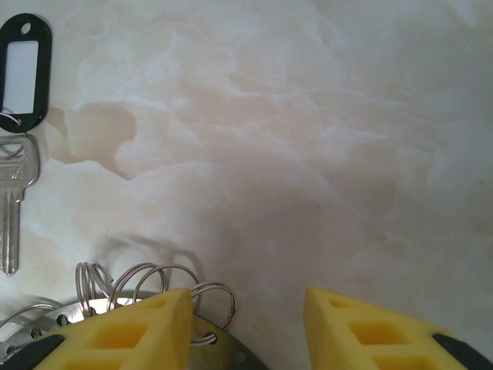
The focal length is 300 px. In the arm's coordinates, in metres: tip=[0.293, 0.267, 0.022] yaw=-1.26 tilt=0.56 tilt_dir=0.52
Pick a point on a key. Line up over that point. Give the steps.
Key: pixel (19, 165)
Where the gripper would land: (253, 292)
Error right in the picture ≈ -0.092 m
Error up in the picture ≈ 0.046 m
Picture right, in the arm's axes = (cos(yaw), sin(yaw)) = (cos(-1.26), sin(-1.26)) = (0.306, -0.952)
Picture up, in the arm's axes = (-sin(yaw), cos(yaw)) = (0.952, 0.306)
Move = error right × picture right + error up × picture up = -0.092 × (0.306, -0.952) + 0.046 × (0.952, 0.306) = (0.016, 0.102) m
Target = tip + move = (0.293, 0.267) + (0.016, 0.102) = (0.309, 0.369) m
Distance to move = √(0.016² + 0.102²) = 0.103 m
Lined up already (within 0.02 m)? 0.103 ≥ 0.02, so no
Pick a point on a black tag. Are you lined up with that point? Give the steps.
Black tag: pixel (23, 122)
Where the gripper would land: (253, 292)
Error right in the picture ≈ -0.090 m
Error up in the picture ≈ 0.064 m
Picture right, in the arm's axes = (cos(yaw), sin(yaw)) = (cos(-1.26), sin(-1.26)) = (0.306, -0.952)
Picture up, in the arm's axes = (-sin(yaw), cos(yaw)) = (0.952, 0.306)
Move = error right × picture right + error up × picture up = -0.090 × (0.306, -0.952) + 0.064 × (0.952, 0.306) = (0.033, 0.105) m
Target = tip + move = (0.293, 0.267) + (0.033, 0.105) = (0.326, 0.372) m
Distance to move = √(0.033² + 0.105²) = 0.110 m
Lined up (within 0.02 m)? 0.110 ≥ 0.02, so no
